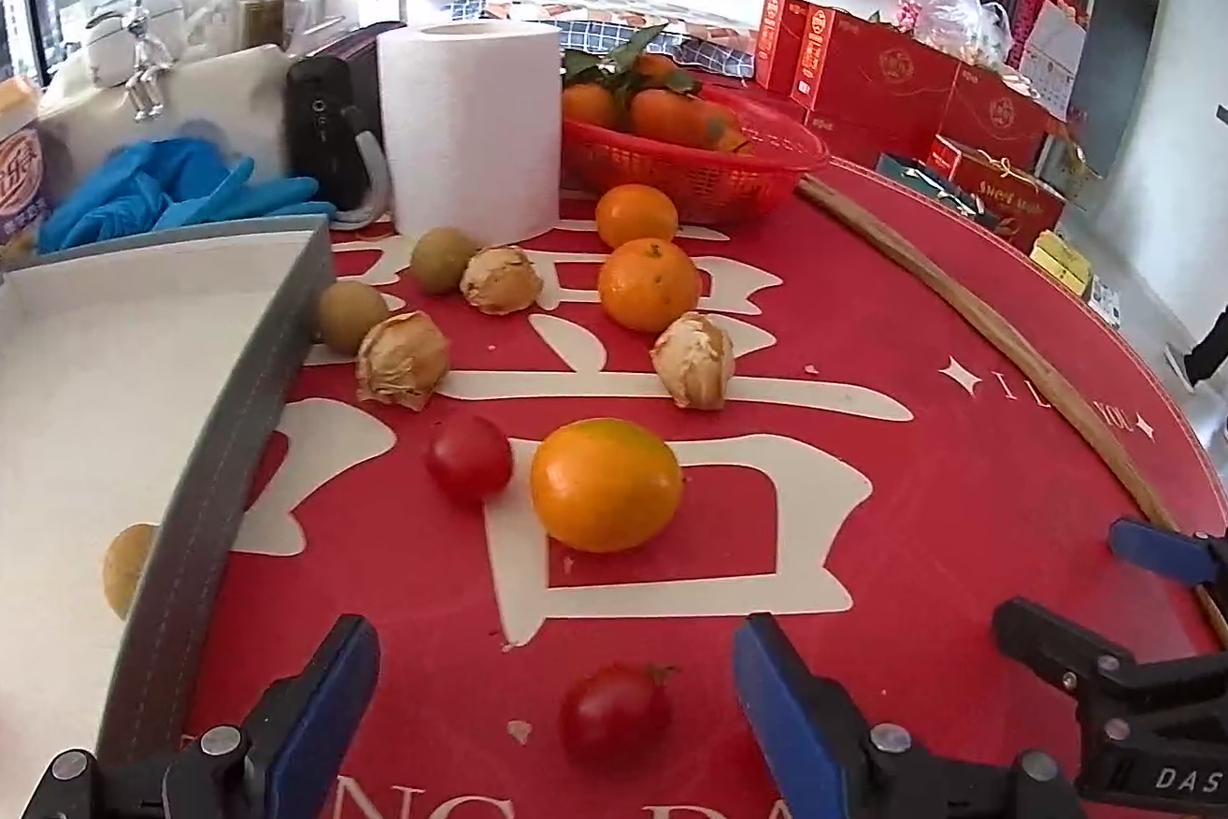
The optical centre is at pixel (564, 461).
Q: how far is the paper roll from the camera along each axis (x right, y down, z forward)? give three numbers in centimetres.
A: (-3.2, -14.8, 18.8)
